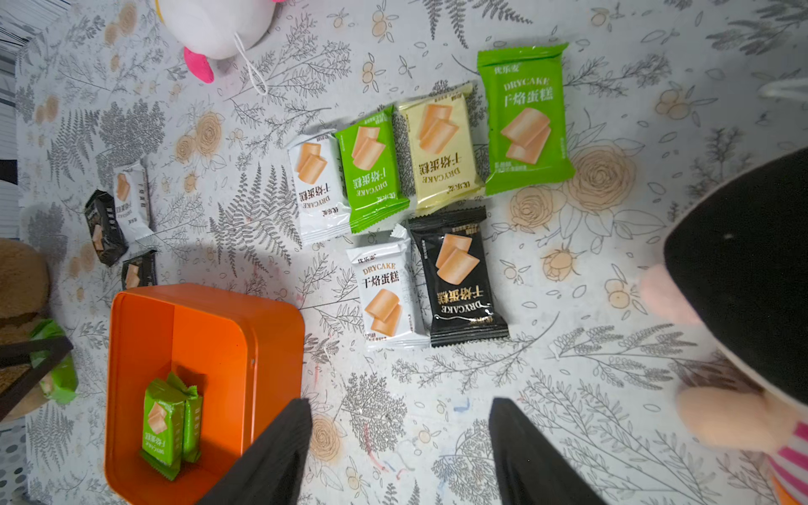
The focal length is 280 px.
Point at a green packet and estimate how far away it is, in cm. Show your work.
Position in the image: (520, 72)
Endpoints: (488, 121), (564, 116)
Span in the image = √((564 - 488)² + (121 - 116)²) = 76 px
Physical span ≈ 4.5 cm
Distance = focal length · physical span / span in the image = 280 · 4.5 / 76 = 16.6 cm
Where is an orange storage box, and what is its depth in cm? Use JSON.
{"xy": [228, 339], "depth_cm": 29.3}
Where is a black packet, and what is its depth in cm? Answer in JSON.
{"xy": [467, 320], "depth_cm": 19.2}
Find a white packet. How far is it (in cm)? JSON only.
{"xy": [324, 207], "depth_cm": 23.6}
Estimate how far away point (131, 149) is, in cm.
36.0
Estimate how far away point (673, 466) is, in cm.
16.3
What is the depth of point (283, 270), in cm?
26.9
